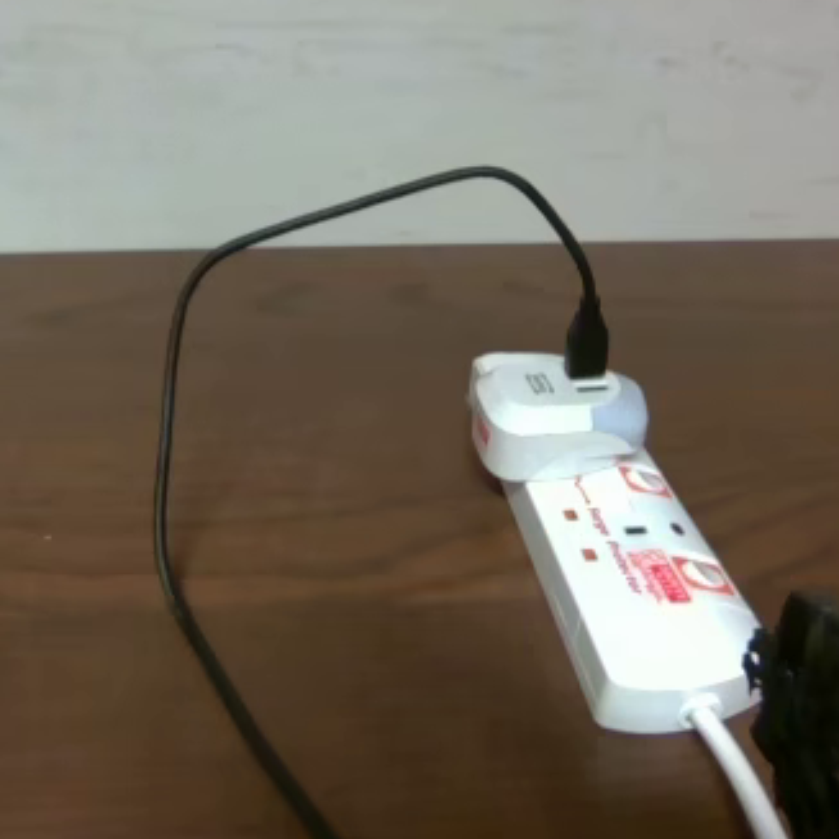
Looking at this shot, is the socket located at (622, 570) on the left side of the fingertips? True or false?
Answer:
False.
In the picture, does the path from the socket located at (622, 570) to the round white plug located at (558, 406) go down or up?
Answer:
Up.
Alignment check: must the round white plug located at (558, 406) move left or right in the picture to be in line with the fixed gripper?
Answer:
Left.
